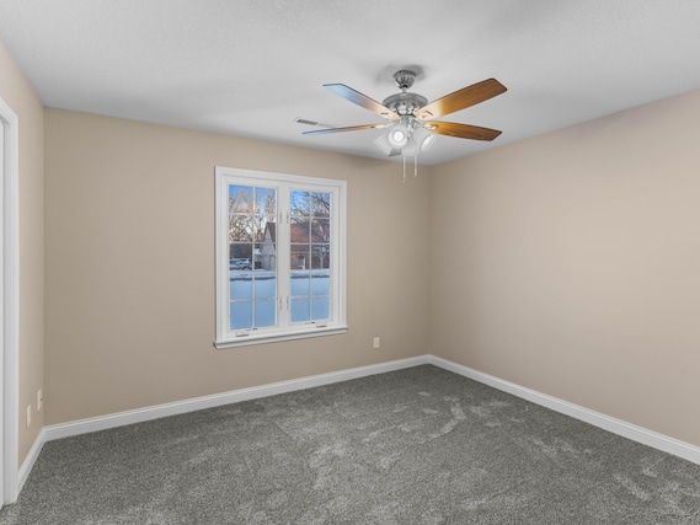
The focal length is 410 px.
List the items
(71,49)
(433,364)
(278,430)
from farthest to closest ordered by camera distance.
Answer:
(433,364) > (278,430) > (71,49)

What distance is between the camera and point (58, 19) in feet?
6.42

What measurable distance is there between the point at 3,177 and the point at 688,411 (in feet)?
14.5

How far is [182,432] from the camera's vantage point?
3.17 meters

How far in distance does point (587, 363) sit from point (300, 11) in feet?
10.8

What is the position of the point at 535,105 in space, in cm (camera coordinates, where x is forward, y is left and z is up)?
(291, -136, 115)

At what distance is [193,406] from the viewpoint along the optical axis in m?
3.59

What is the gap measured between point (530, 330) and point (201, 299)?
304 centimetres

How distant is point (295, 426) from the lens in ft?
10.7

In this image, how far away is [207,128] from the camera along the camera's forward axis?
3533 mm

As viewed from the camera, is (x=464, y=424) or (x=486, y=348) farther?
(x=486, y=348)

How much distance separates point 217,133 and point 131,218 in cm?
104

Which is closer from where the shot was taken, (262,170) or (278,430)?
(278,430)

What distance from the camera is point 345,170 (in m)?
4.36

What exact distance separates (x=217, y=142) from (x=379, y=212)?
6.08ft

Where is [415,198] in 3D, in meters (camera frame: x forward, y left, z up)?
(4.85, -0.79, 0.77)

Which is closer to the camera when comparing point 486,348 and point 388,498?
point 388,498

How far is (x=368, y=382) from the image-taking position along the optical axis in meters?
4.28

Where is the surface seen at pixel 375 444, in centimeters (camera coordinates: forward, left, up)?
(293, -19, -132)

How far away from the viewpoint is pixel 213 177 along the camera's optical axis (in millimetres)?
3673

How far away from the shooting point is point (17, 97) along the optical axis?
2.40 metres

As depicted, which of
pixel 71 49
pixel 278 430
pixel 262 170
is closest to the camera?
pixel 71 49

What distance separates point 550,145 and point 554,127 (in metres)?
0.19
